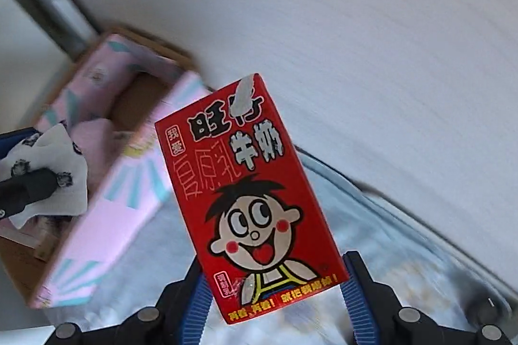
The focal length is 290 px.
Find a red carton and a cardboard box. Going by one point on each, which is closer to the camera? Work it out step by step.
Red carton: pixel (257, 225), depth ≈ 9.3 cm
Cardboard box: pixel (161, 85), depth ≈ 33.5 cm
Comparison: 9.3 < 33.5
Closer: red carton
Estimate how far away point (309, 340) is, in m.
0.253
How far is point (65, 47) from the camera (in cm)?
30.5
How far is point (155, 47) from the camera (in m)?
0.262
